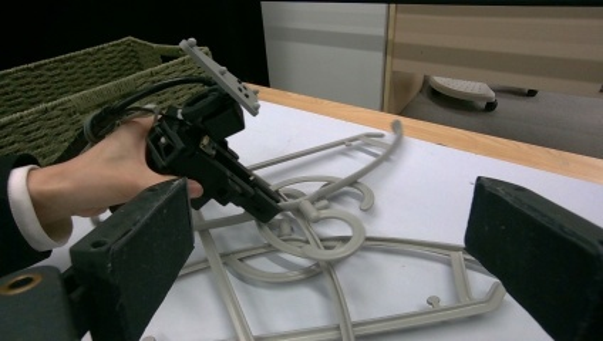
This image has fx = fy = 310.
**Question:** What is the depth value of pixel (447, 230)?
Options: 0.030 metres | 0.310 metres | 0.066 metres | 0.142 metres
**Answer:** 0.310 metres

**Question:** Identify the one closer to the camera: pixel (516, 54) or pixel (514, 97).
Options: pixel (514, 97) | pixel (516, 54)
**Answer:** pixel (516, 54)

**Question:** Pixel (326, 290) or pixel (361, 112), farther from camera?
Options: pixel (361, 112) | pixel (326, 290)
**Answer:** pixel (361, 112)

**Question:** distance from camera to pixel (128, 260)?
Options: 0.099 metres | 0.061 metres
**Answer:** 0.061 metres

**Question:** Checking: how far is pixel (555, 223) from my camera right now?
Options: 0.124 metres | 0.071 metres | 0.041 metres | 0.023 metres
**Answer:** 0.071 metres

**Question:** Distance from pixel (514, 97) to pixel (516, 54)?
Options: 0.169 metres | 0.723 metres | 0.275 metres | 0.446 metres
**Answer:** 0.723 metres

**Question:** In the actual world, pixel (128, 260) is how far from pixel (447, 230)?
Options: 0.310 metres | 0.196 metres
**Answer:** 0.310 metres

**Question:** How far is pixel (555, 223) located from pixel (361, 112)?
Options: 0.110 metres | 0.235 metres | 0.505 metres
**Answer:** 0.505 metres

